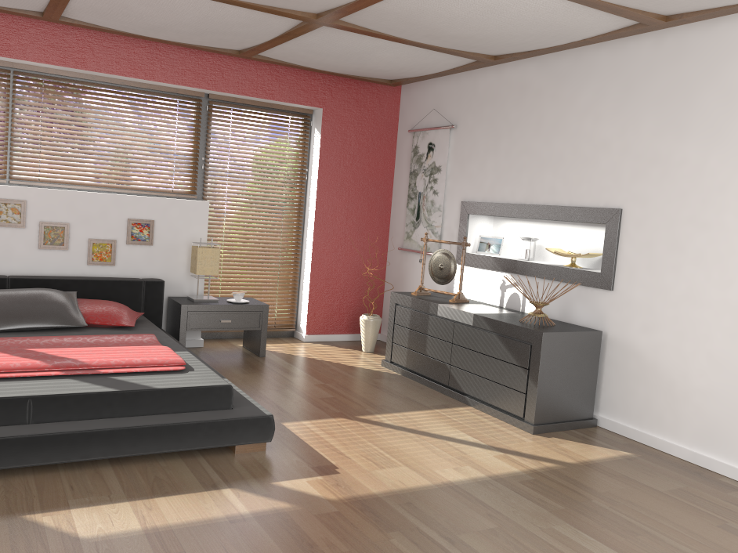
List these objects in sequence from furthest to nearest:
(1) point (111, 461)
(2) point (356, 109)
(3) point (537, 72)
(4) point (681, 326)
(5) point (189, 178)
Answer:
(2) point (356, 109), (5) point (189, 178), (3) point (537, 72), (4) point (681, 326), (1) point (111, 461)

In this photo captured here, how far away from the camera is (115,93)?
5.42 metres

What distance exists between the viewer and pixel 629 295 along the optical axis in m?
4.24

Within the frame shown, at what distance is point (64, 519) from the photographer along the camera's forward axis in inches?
102

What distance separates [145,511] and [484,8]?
291cm

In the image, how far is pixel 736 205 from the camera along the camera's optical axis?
12.0 ft

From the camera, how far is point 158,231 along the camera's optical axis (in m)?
5.46

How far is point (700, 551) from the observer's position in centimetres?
276

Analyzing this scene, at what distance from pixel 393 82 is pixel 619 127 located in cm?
233

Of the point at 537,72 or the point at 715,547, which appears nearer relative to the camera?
the point at 715,547

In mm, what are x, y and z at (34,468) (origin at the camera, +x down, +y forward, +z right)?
(834, 3017, -1454)

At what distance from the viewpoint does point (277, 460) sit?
3.35 metres

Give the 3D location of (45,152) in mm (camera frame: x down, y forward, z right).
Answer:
(-942, 5243, -2458)

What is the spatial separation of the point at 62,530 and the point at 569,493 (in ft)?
7.14

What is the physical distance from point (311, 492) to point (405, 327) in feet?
8.06

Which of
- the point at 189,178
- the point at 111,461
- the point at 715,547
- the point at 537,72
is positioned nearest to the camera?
the point at 715,547

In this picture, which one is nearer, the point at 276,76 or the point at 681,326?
the point at 681,326

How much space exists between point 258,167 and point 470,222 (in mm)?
1924

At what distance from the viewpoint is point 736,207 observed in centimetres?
366

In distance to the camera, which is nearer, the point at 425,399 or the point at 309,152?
the point at 425,399

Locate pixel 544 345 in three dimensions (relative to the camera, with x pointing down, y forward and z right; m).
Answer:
(0.40, 4.10, 1.03)

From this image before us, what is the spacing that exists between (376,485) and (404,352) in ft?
7.31
